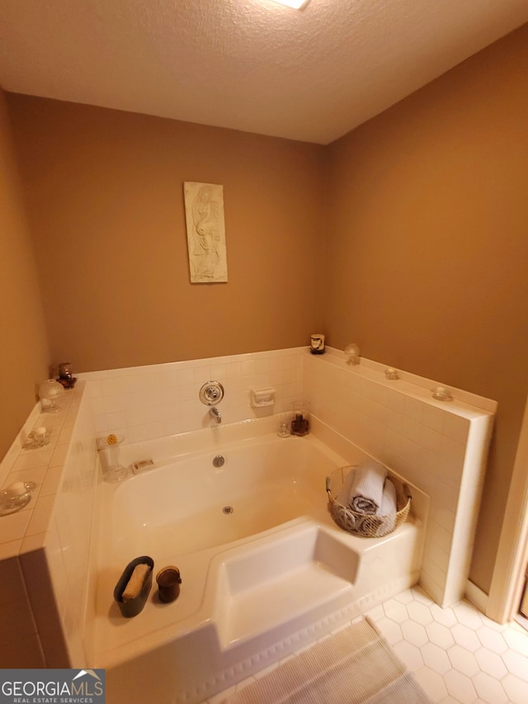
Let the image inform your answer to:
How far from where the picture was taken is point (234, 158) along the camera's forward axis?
73.5 inches

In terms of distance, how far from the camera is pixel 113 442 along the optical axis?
1.77 meters

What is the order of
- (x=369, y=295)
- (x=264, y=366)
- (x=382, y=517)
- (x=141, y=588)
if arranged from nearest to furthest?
(x=141, y=588), (x=382, y=517), (x=369, y=295), (x=264, y=366)

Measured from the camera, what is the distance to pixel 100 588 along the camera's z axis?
3.94 ft

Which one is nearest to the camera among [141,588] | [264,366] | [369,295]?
[141,588]

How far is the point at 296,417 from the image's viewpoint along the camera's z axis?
2260mm

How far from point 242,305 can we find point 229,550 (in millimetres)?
1395

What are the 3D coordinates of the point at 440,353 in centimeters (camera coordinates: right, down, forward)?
(85, 1, 147)

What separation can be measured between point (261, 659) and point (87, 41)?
2425 mm

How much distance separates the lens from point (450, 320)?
1399 mm

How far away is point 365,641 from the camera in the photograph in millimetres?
1271

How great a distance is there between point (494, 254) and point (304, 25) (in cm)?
110

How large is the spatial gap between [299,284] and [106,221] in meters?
1.28

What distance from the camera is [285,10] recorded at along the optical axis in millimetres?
1002

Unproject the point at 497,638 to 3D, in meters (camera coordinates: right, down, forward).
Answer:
(0.99, 1.21, 1.27)

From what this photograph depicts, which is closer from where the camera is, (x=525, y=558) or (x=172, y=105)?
(x=525, y=558)

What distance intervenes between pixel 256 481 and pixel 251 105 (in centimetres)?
228

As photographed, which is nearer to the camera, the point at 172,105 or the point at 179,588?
the point at 179,588

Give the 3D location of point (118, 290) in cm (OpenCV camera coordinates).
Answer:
(-84, -35, 175)

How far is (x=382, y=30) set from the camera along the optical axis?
1.10 metres

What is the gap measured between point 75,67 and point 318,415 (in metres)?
2.22

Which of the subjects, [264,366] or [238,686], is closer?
[238,686]

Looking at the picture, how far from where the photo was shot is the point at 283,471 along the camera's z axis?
7.24 feet
